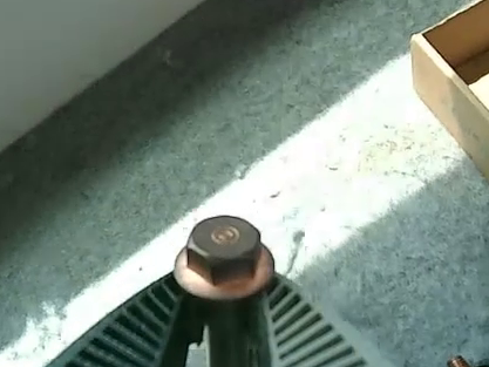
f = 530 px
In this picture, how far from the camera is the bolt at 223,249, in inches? ~4.3 inches
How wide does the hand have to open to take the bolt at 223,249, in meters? ~0.016 meters
